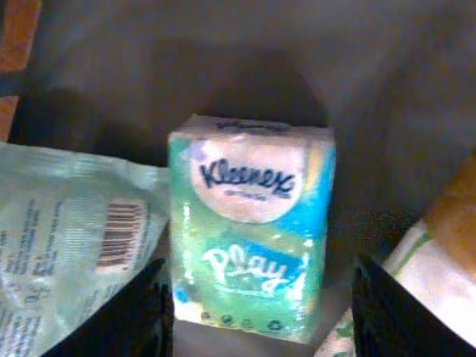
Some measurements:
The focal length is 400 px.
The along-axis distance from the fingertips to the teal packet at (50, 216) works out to 3.6cm.
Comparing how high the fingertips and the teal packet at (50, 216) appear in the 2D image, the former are lower.
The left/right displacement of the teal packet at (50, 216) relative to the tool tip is 7.1cm left.
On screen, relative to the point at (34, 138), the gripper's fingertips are lower.
